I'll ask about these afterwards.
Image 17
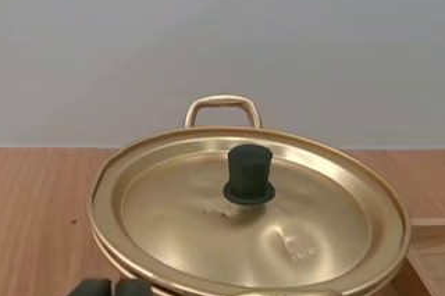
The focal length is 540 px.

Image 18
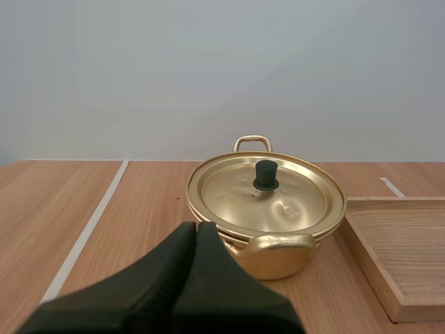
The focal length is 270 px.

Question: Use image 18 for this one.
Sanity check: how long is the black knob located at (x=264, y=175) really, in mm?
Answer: 33

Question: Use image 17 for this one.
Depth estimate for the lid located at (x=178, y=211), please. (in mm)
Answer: 278

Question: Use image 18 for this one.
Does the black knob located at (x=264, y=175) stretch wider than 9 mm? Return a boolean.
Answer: True

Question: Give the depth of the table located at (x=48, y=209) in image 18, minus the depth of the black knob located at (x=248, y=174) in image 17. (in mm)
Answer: 83

